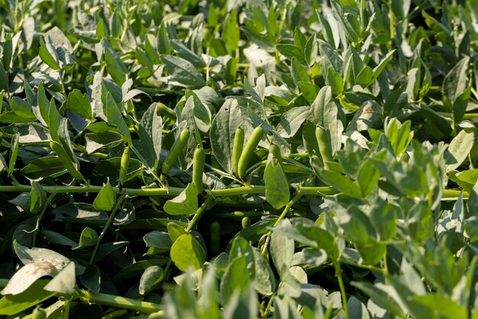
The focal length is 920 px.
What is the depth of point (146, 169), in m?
1.276
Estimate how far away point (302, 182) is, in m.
1.282
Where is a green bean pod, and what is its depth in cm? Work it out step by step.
Position in the image: (249, 150)
Edge pixels: (238, 175), (259, 126)
Size in the image = √((259 - 238)² + (175 - 126)²) = 53 px
Actual size ≈ 7.1 cm
Depth = focal length × actual size / size in the image = 920 × 7.1 / 53 = 123.2 cm
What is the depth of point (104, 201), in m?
1.220
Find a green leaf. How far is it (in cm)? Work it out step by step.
Position in the image: (226, 131)
Edge pixels: (221, 165), (233, 99)
Size in the image = √((233 - 221)² + (165 - 99)²) = 67 px
Actual size ≈ 9.5 cm
Depth = focal length × actual size / size in the image = 920 × 9.5 / 67 = 130.4 cm
